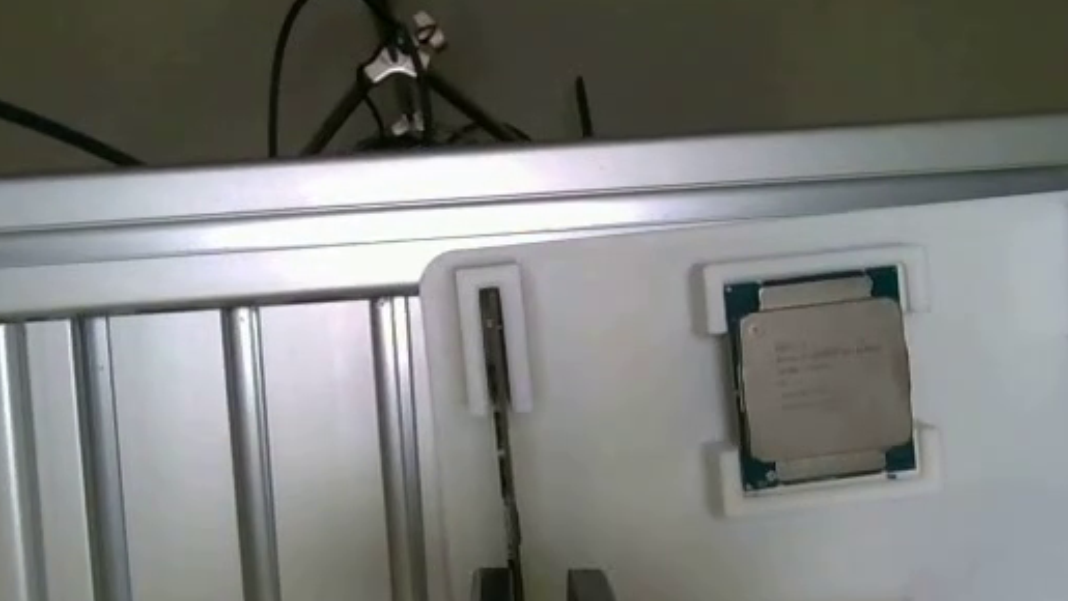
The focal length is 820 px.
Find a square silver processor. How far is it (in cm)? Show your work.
Location: (826, 384)
Endpoints: (816, 305), (837, 474)
Span in the image = sqrt((837 - 816)^2 + (474 - 305)^2) = 170 px
Physical span: about 4.3 cm
Distance from the camera = focal length * physical span / span in the image = 820 * 4.3 / 170 = 20.7 cm
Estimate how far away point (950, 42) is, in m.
1.094
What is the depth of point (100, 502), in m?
0.215
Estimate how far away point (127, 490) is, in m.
0.214
